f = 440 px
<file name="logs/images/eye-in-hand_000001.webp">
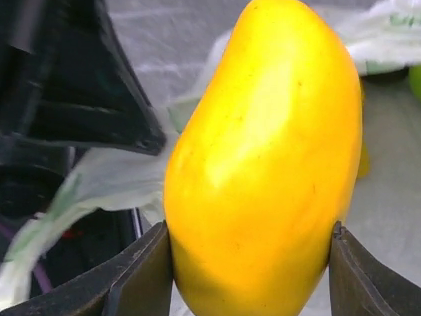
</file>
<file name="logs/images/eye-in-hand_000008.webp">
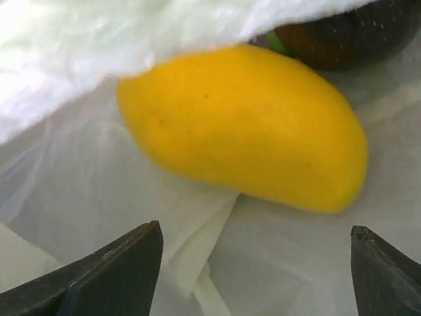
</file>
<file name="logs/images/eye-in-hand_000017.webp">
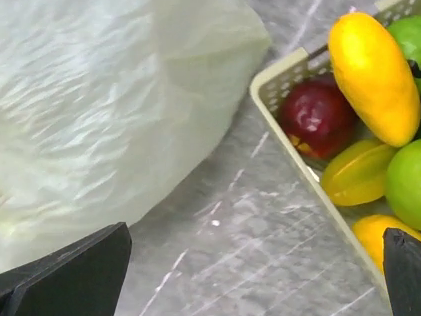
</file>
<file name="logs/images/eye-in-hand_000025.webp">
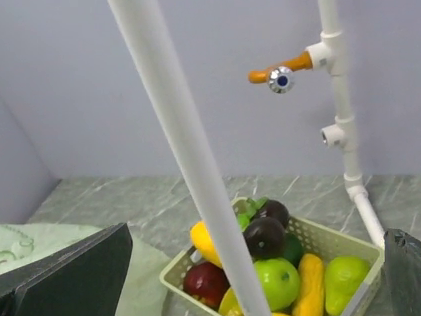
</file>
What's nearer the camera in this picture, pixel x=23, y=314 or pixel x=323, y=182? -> pixel x=23, y=314
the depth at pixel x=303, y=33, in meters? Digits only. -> 0.715
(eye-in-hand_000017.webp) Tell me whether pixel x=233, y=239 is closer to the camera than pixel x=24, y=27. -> nope
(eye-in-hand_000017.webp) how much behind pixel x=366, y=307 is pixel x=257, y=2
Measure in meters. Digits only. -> 0.102
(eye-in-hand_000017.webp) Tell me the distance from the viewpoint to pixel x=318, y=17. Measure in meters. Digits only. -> 0.485
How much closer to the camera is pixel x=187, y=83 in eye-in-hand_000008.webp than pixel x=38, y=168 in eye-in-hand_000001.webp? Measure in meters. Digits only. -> 0.135
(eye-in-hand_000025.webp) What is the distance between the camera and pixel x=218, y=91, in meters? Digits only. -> 0.851
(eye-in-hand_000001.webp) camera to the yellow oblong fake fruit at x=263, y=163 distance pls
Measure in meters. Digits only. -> 0.124
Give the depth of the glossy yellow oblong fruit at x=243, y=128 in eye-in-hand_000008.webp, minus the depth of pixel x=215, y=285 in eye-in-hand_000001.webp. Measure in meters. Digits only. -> 0.036
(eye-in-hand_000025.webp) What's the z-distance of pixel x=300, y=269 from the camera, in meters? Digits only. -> 0.655
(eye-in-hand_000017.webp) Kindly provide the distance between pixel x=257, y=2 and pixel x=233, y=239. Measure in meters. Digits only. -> 0.268
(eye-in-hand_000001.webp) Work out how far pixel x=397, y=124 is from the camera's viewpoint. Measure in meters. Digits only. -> 0.390
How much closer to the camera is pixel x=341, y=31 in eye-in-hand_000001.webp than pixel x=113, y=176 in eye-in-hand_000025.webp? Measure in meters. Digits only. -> 0.887
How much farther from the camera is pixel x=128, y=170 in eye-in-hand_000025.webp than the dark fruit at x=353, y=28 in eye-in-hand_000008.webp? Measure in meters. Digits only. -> 0.922
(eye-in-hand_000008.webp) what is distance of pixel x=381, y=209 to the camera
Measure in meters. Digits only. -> 0.184
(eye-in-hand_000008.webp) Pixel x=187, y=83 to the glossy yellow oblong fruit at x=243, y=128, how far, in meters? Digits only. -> 0.029
